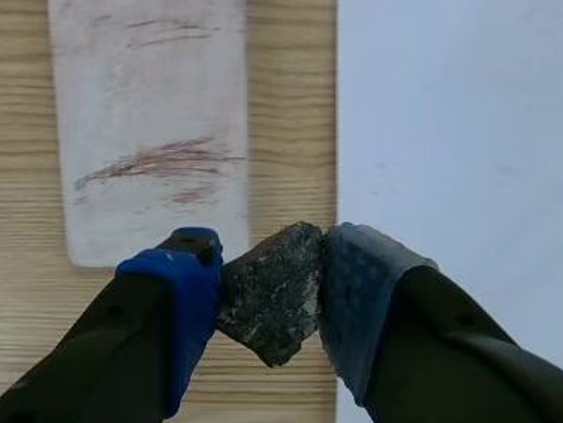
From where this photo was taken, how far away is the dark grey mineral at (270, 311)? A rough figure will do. 13 cm
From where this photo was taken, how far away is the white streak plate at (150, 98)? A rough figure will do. 18 cm
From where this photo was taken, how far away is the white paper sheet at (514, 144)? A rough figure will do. 19 cm
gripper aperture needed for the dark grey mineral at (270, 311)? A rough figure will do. 2 cm
